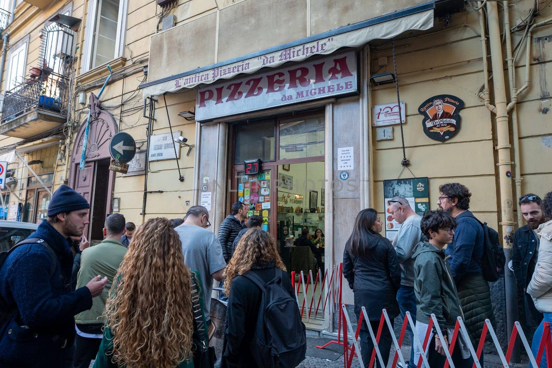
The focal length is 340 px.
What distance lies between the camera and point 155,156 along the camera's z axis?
816cm

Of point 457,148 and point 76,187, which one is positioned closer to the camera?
point 457,148

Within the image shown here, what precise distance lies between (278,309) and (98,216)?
9.35 metres

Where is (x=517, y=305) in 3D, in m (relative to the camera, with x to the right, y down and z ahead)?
(2.88, 1.45, 4.05)

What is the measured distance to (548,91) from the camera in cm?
441

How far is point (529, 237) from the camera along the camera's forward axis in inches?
149

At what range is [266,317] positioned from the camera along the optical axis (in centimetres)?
226

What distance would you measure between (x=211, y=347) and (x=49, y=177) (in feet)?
39.7

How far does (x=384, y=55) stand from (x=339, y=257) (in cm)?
341

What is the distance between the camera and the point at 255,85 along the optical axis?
675cm

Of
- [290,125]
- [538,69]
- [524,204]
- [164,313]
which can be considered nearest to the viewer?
[164,313]

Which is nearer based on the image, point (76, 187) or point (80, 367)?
point (80, 367)

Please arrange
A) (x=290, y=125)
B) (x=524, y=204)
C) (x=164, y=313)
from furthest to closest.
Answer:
(x=290, y=125) > (x=524, y=204) > (x=164, y=313)

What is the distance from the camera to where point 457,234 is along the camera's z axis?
3.24 metres

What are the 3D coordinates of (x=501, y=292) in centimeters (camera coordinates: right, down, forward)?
(288, 138, 433)

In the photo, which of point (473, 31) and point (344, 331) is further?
point (473, 31)

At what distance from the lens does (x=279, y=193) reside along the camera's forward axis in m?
6.89

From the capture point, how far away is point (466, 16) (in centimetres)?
497

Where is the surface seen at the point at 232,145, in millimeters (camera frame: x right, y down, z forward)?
(-945, -843, 7465)

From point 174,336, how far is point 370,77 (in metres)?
4.98

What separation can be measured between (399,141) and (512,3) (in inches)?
93.2

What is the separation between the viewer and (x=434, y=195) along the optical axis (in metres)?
4.94

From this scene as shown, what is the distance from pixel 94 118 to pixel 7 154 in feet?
23.3
